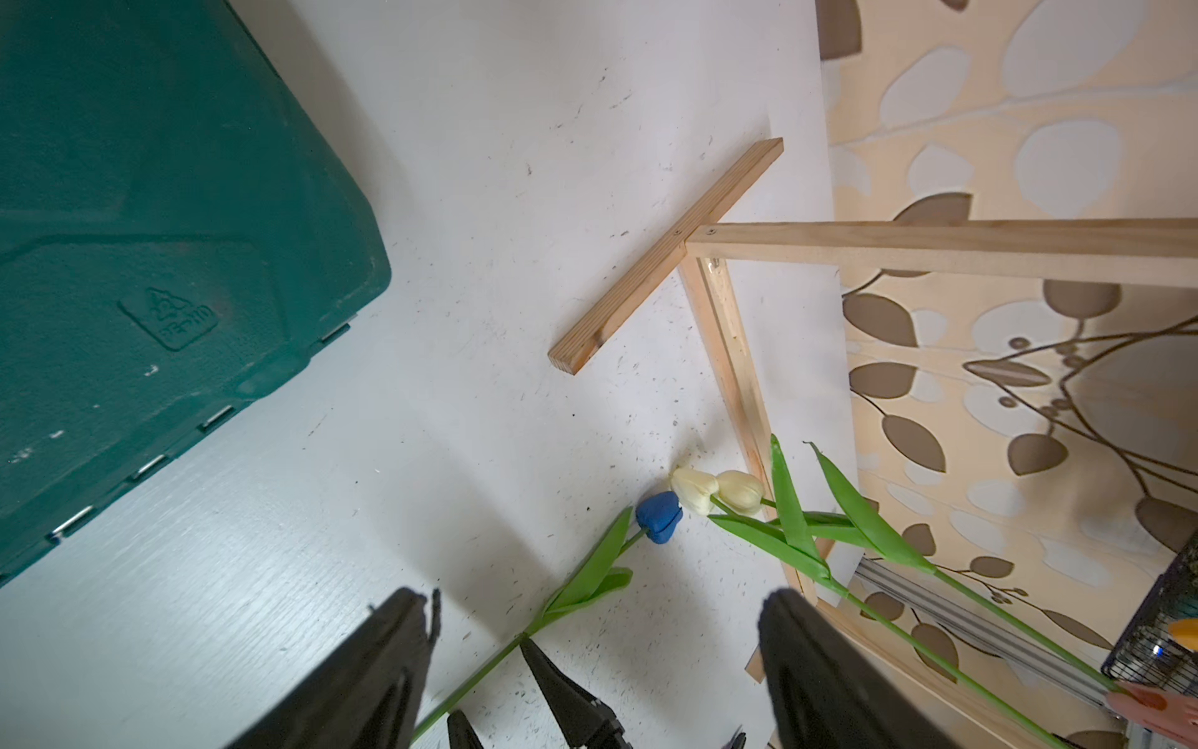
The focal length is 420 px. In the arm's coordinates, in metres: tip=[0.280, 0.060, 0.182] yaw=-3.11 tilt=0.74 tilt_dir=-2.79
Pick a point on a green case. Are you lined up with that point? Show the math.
Green case: at (162, 226)
Where the gripper would land if it went straight down: (384, 408)
Offset right in the image ≈ -0.064 m
Offset up in the image ≈ 0.081 m
Image right, in the arm's axes = (cos(yaw), sin(yaw)) = (cos(-3.11), sin(-3.11)) = (-1.000, -0.032)
Image up, in the arm's axes = (-sin(yaw), cos(yaw)) = (0.032, -1.000)
Move = offset right × image right + offset up × image up = -0.064 × (-1.000, -0.032) + 0.081 × (0.032, -1.000) = (0.067, -0.079) m
Target = tip + move = (0.280, 0.060) + (0.067, -0.079) = (0.347, -0.019) m
Length of the move = √(0.067² + (-0.079)²) = 0.104 m
Lined up (within 0.02 m)? 0.104 ≥ 0.02, so no
